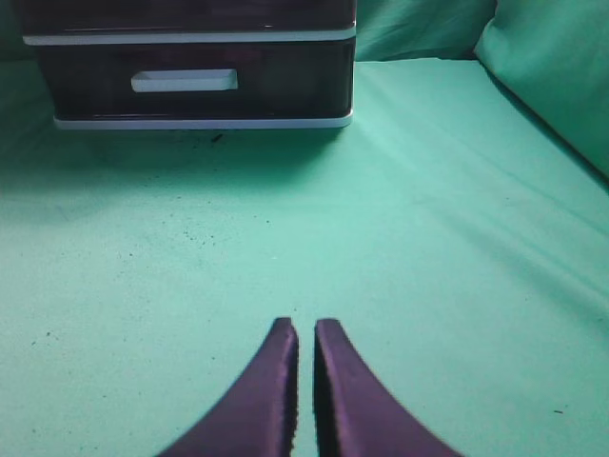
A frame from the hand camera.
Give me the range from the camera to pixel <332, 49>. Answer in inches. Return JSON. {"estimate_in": 18.1}
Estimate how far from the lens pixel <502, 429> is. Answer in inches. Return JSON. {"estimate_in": 9.1}
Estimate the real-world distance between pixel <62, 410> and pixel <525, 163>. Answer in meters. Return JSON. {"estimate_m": 0.406}
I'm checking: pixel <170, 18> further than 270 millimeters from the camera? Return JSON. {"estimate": true}
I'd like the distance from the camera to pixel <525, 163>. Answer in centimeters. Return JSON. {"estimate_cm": 43.2}
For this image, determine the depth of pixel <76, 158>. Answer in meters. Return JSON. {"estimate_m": 0.465}
